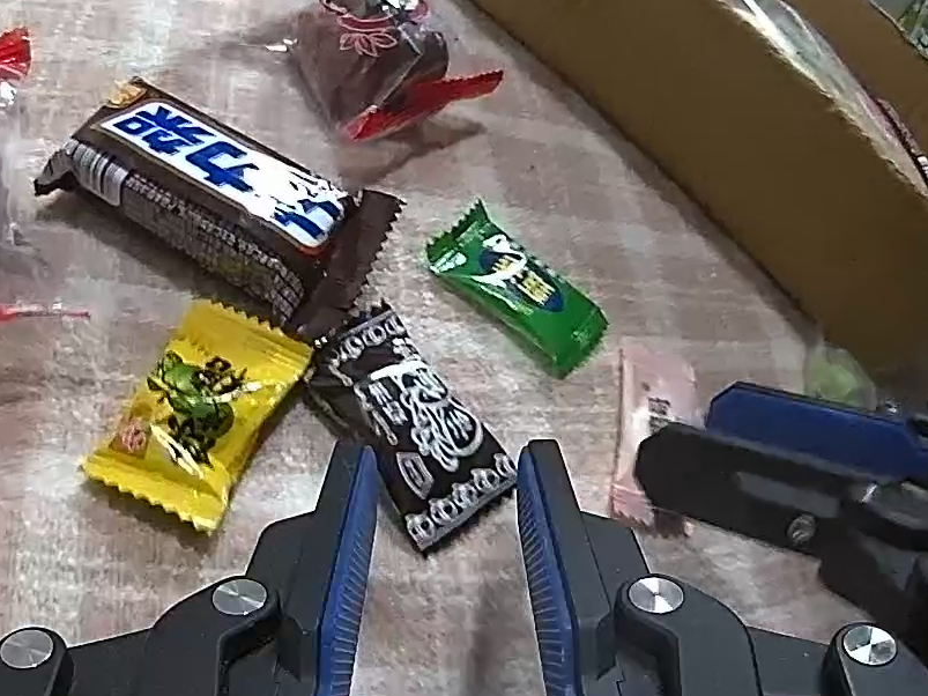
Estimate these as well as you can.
[request] If a push sent the glossy yellow candy wrapper sliding toward the green candy at (475, 258), which direction would it head from the camera's viewpoint, right or left?
[reply] Right
[request] Suppose the image is a map with north at the top. Is the glossy yellow candy wrapper north of the green candy at (475, 258)?
[reply] No
[request] If the glossy yellow candy wrapper is ranked as more distant from the camera than the green candy at (475, 258), is that ranking correct or wrong?
[reply] Wrong
[request] With two side-by-side cameras at this spot, which would have the bigger pixel offset between views: the green candy at (475, 258) or the glossy yellow candy wrapper?
[reply] The glossy yellow candy wrapper
[request] If the glossy yellow candy wrapper were knocked straight sideways toward the closer of the photo's left and right edges, which edge would it head for, left or right?
[reply] Left
